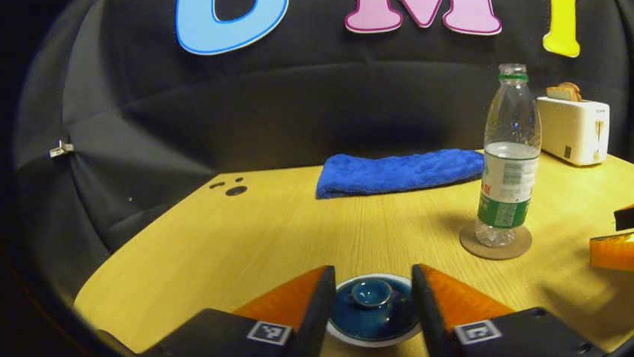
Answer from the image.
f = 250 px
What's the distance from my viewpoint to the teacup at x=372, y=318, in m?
0.119
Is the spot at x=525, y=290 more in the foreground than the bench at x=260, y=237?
Yes
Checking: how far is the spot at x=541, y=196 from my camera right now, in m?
0.280
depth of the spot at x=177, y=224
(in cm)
45.4
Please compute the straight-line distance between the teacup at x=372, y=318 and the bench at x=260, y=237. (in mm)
284
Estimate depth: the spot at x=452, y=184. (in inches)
16.6
